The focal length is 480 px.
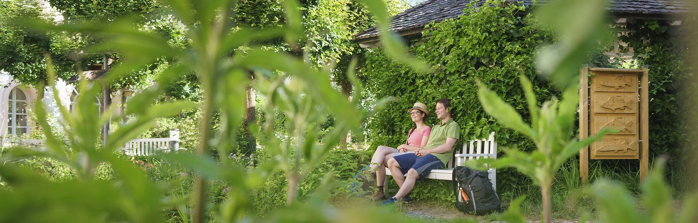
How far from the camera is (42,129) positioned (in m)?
0.43

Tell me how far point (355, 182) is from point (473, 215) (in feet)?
4.40

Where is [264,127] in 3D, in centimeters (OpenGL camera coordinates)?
(-10, -2, -57)

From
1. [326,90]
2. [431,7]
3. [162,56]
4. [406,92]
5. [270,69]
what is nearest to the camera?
[326,90]

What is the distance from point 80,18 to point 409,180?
8.99 metres

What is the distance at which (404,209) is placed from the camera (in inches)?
205

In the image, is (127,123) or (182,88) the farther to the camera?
(182,88)

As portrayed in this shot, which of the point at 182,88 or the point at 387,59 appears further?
the point at 182,88

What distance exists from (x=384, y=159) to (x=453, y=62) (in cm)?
146

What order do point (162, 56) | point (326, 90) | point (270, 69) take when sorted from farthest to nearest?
point (270, 69) → point (162, 56) → point (326, 90)

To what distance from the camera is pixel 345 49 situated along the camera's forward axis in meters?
12.6

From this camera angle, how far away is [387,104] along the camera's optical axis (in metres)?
6.90

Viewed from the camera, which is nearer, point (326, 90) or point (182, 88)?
point (326, 90)

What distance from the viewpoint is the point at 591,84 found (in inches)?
217

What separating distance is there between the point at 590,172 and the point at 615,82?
3.52ft

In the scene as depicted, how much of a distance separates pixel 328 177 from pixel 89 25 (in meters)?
0.25

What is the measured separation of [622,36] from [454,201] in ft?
11.6

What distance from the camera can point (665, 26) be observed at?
20.8 ft

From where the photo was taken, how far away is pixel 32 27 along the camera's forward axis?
27 centimetres

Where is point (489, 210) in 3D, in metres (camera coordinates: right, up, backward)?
(1.35, -0.95, -4.59)

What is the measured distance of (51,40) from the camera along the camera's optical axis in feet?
39.6

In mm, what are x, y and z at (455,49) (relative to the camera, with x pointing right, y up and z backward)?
(1316, 763, -5939)

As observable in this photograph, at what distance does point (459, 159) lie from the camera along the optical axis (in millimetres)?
5345
